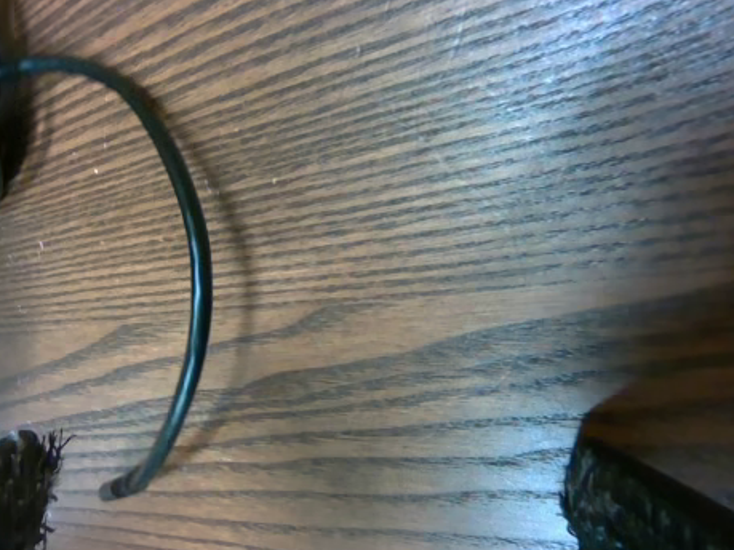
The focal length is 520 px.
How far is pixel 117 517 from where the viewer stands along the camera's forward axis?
184mm

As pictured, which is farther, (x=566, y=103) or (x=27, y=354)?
(x=27, y=354)

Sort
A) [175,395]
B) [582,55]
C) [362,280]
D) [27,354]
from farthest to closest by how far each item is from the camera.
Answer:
[27,354], [175,395], [362,280], [582,55]

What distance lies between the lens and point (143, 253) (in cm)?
14.2

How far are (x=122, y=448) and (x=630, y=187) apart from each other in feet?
0.555

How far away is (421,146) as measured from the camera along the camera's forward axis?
0.328 ft

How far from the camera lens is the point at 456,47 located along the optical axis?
9.3cm

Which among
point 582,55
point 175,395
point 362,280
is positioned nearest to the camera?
point 582,55

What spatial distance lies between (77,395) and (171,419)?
0.059 m

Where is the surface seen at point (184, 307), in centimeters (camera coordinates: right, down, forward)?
(-5.1, 0.9, 14.0)

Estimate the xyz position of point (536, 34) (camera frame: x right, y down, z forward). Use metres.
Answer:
(0.027, -0.039, 0.087)

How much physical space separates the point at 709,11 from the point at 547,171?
0.030 meters

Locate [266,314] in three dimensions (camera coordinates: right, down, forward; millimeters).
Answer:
(-25, 10, 128)

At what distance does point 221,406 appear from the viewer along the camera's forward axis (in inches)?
5.65

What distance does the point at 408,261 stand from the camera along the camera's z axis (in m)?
0.107

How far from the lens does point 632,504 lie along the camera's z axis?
0.081 meters

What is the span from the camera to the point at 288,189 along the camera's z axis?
0.379 feet

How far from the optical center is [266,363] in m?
0.132

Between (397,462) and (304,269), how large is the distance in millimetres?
50

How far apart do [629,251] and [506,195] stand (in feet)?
0.072

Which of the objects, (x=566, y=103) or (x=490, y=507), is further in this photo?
(x=490, y=507)

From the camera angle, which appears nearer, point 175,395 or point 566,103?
point 566,103

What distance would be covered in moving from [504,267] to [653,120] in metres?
0.033
